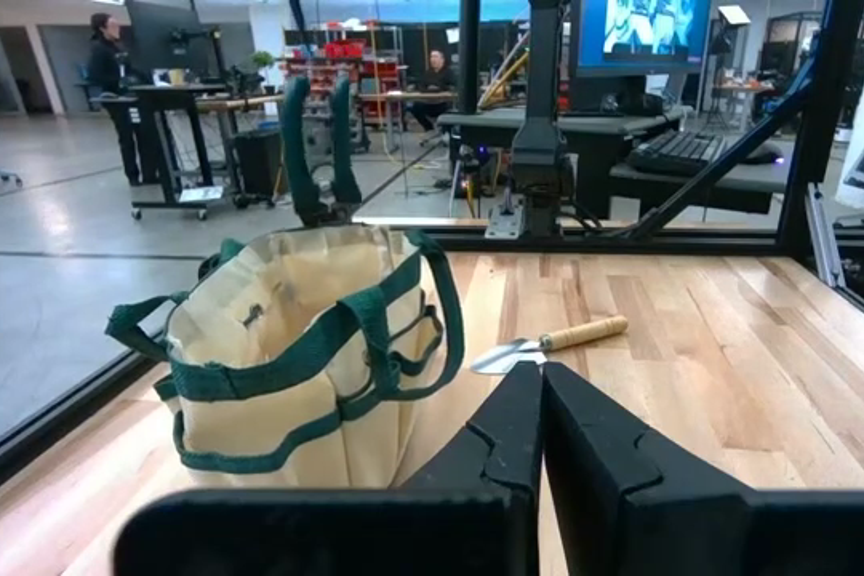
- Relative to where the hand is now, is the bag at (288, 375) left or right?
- Left
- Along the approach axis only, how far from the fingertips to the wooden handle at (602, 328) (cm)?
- 38.2 centimeters
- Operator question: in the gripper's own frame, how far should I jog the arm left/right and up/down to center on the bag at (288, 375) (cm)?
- Left by 10.6 centimeters, then down by 6.3 centimeters
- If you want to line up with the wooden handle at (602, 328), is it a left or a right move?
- Right
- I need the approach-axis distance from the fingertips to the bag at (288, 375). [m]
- 0.116 meters
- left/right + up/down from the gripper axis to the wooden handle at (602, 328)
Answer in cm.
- Right by 9.7 centimeters, then down by 15.7 centimeters
